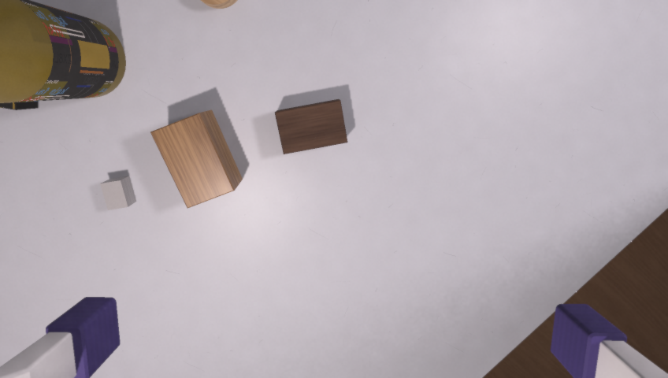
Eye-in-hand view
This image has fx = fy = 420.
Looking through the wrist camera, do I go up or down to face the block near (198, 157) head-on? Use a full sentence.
In my own camera frame, to point at the block near (198, 157) I have to go up.
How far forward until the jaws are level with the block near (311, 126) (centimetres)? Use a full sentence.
Ignoring sideways offset, the block near (311, 126) is ahead of the fingertips along the gripper's pointing direction by 27.9 cm.
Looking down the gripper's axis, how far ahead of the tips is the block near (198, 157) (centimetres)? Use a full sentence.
To be level with the block near (198, 157), the gripper must still advance 25.8 cm.
